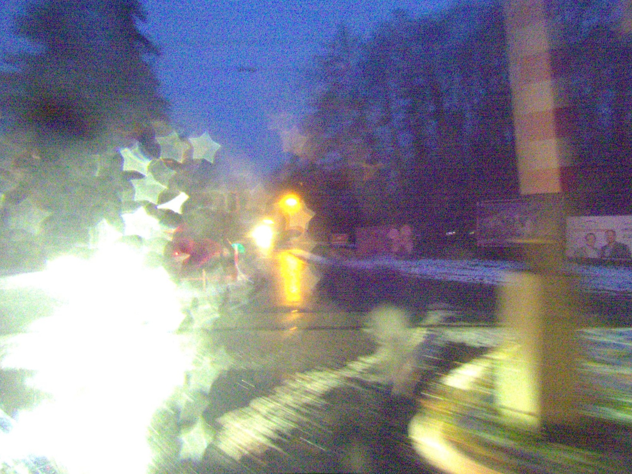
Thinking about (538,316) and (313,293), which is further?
(538,316)

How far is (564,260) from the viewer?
15791 mm

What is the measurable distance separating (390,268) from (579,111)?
49.6ft

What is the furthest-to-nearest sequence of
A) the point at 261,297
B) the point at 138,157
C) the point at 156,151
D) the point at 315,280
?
the point at 156,151 > the point at 138,157 > the point at 315,280 > the point at 261,297

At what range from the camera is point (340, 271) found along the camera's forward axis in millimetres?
17570

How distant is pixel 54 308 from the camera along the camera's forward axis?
9551mm

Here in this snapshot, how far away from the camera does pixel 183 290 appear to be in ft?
36.1

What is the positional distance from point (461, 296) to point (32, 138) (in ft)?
44.9

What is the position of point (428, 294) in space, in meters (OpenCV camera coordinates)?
(2.97, 1.48, 10.33)

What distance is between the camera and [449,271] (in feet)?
48.8

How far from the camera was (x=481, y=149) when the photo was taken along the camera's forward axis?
68.4 feet

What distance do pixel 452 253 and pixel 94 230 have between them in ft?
71.5

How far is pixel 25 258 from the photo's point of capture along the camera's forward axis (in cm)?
2027

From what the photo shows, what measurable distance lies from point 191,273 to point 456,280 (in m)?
8.55

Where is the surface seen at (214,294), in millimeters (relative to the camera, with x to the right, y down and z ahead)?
(-2630, 1464, 10330)

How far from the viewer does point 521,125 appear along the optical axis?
2831 mm

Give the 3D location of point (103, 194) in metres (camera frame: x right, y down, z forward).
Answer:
(-13.59, -2.62, 25.49)

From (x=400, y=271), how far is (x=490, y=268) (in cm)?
356

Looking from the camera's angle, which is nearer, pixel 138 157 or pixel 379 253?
pixel 379 253

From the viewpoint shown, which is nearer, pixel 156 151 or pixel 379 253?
pixel 379 253

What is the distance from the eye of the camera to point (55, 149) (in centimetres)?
2150

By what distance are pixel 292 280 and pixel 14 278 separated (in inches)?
471

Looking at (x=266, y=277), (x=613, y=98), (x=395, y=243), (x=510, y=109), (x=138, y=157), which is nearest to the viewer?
(x=613, y=98)
